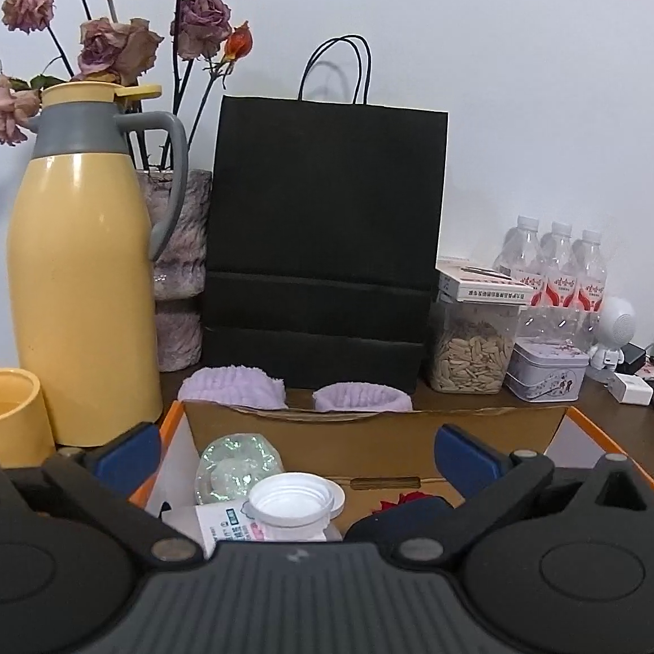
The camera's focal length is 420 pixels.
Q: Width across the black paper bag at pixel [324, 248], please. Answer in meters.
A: Roughly 0.249 meters
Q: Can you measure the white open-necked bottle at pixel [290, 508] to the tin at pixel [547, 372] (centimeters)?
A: Roughly 41.1 centimeters
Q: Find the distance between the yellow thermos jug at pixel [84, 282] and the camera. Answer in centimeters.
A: Roughly 29.1 centimeters
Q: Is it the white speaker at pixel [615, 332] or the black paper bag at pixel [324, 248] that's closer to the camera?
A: The black paper bag
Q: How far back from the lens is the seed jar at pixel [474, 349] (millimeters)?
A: Roughly 459 millimeters
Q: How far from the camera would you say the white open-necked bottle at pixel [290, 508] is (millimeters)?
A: Roughly 182 millimeters
